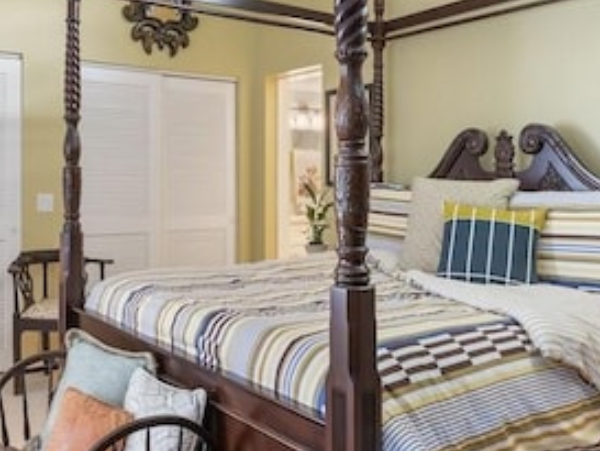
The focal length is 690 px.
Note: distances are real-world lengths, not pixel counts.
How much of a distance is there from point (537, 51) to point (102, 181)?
2.86m

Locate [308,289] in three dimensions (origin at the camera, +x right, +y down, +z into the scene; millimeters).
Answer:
(28, 239, 2687)

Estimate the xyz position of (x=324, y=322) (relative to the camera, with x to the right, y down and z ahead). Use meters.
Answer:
(0.07, 0.28, 2.05)

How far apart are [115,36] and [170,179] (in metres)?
1.08

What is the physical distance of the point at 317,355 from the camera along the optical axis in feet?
5.89

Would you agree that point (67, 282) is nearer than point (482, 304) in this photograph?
No

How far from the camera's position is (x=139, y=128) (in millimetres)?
4818

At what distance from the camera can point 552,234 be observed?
2.95 meters

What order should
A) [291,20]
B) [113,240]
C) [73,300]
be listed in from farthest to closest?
[113,240] → [291,20] → [73,300]

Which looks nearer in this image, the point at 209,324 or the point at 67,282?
the point at 209,324

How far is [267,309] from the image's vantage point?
2.26m

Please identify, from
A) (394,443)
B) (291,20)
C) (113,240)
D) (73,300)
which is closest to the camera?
(394,443)

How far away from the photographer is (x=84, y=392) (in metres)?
2.20

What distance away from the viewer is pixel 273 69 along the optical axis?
5.22 metres

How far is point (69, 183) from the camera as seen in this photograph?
2.94 m

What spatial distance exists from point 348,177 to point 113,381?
117 centimetres

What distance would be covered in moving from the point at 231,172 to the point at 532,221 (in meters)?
2.85

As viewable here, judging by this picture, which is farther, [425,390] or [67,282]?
[67,282]

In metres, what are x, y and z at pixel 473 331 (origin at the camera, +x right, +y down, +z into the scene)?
(0.50, 0.30, 2.09)

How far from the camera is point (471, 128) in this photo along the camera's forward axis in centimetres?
381

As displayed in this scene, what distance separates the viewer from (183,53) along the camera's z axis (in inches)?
197

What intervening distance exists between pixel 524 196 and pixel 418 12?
4.63ft

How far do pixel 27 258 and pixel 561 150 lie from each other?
10.2ft
